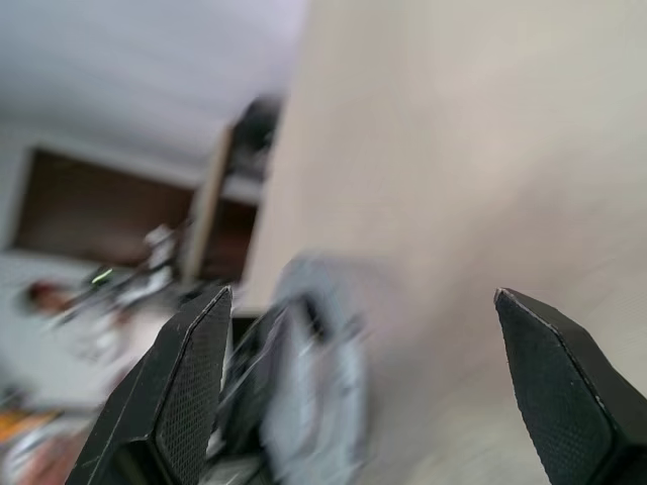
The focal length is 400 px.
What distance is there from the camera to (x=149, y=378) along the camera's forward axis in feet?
0.223

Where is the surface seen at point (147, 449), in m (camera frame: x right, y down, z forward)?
(-0.026, 0.032, 0.060)

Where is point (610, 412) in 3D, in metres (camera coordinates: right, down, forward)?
(0.046, 0.028, 0.063)

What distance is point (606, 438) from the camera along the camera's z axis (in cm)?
6.2

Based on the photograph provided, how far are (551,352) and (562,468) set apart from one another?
2.1 centimetres

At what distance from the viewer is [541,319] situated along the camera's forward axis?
0.083 meters

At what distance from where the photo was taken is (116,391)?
6.7cm

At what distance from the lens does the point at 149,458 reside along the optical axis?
0.060m

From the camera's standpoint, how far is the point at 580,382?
69 mm

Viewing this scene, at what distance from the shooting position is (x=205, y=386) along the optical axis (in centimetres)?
8.2

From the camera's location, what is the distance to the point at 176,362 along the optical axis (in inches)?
2.77

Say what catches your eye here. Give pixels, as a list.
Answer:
- blurred puck (312, 373)

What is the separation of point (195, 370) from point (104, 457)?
0.071 feet
